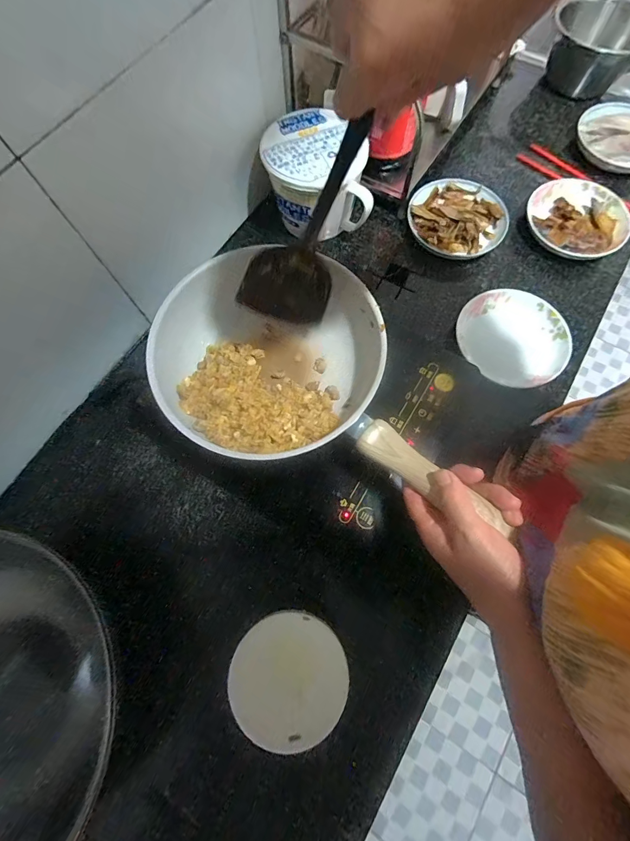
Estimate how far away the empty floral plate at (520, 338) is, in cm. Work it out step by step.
Edges: (455, 340), (572, 340)
Physical span ≈ 16.8 cm
Apparent span = 572 - 455 = 117 px
Focal length ≈ 350 px
Distance from the camera = focal length × physical span / apparent span = 350 × 16.8 / 117 = 50.3 cm
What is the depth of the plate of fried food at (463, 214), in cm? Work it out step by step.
Edges: (406, 219), (509, 219)
Physical span ≈ 16.6 cm
Apparent span = 509 - 406 = 103 px
Distance from the camera = focal length × physical span / apparent span = 350 × 16.6 / 103 = 56.4 cm
